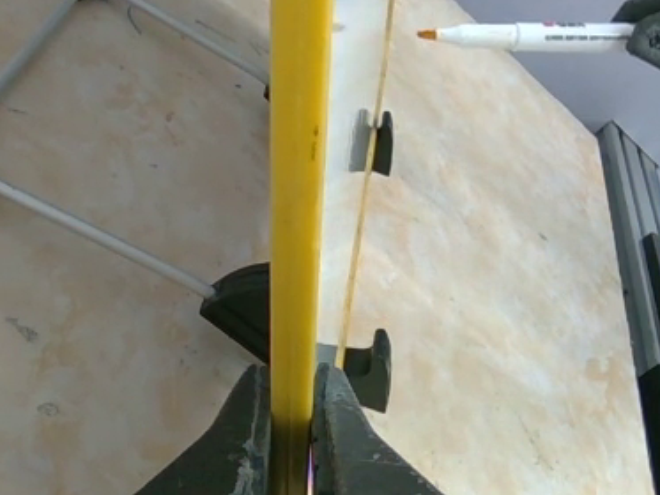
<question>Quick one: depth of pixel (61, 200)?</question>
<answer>The depth of pixel (61, 200) is 10.3 in.</answer>
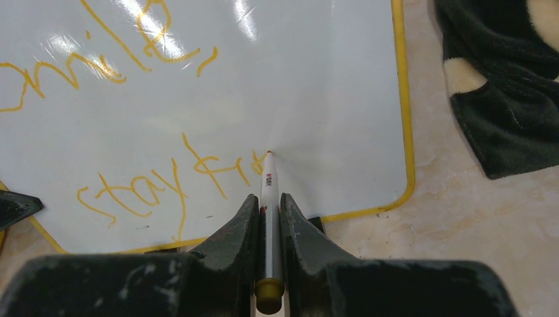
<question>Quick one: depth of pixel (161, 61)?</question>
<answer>The depth of pixel (161, 61) is 7.4 in.</answer>
